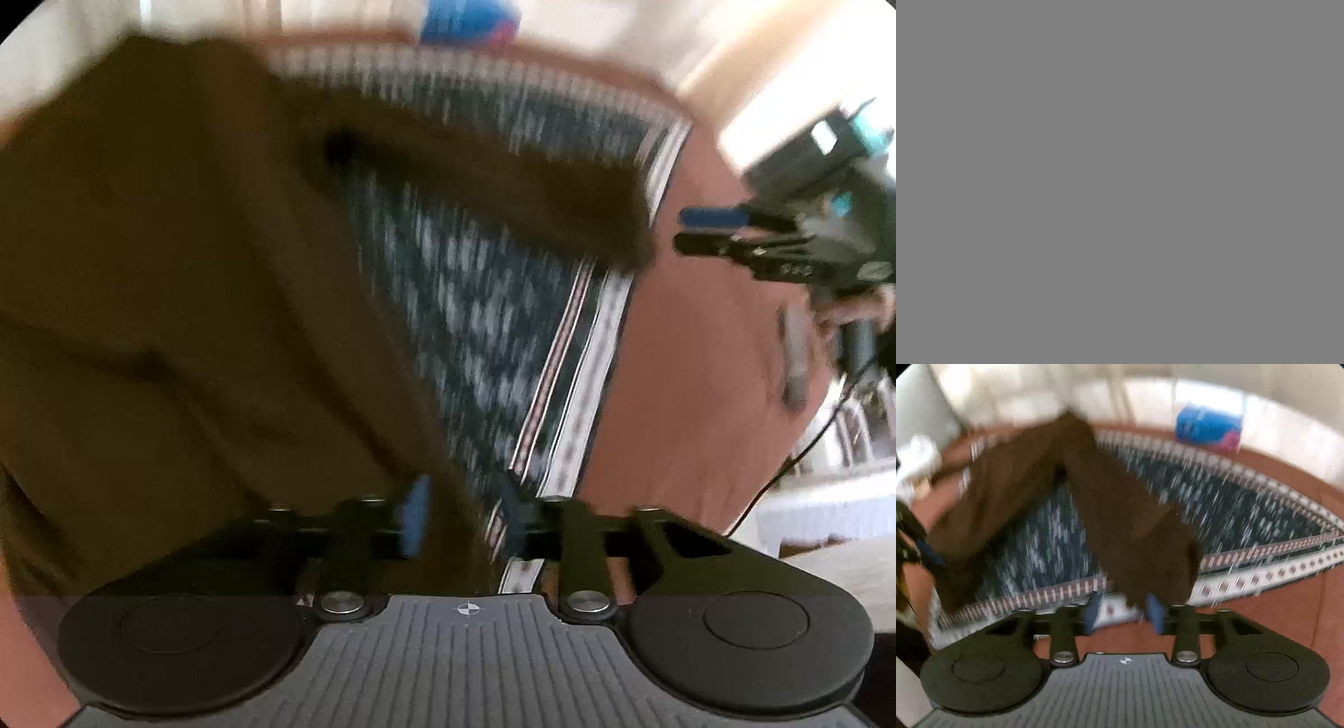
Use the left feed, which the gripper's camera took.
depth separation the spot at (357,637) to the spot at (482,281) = 27.4 cm.
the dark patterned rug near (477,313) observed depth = 31.4 cm.
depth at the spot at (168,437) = 20.7 cm.
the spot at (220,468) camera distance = 21.4 cm.
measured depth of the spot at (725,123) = 56.5 cm.
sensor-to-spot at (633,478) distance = 30.4 cm.
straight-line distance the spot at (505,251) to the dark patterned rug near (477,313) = 7.1 cm.
